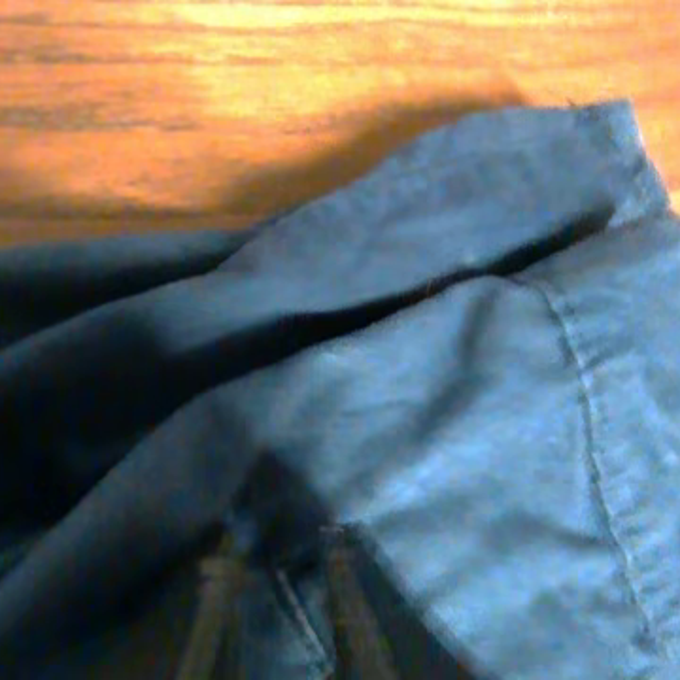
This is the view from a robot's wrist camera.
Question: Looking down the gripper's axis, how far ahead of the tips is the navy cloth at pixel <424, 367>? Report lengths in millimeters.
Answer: 52

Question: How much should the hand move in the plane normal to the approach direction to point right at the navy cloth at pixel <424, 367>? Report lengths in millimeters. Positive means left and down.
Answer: [-34, -5]

